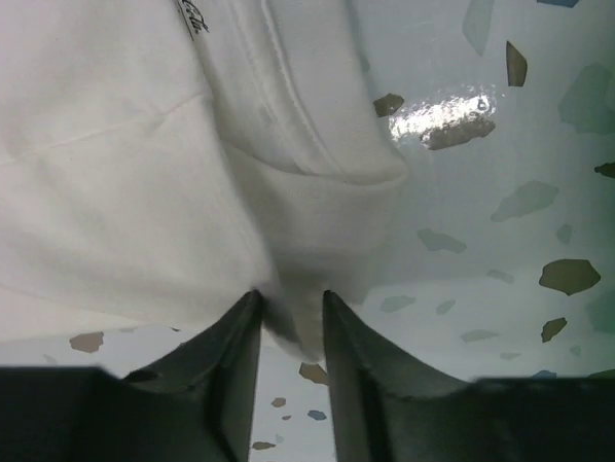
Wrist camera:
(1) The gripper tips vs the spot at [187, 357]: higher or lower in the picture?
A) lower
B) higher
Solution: B) higher
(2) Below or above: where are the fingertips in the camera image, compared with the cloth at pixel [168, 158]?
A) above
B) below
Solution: B) below
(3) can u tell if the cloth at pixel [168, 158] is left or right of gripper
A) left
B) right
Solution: A) left
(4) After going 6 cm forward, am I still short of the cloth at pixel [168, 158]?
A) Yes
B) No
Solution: B) No
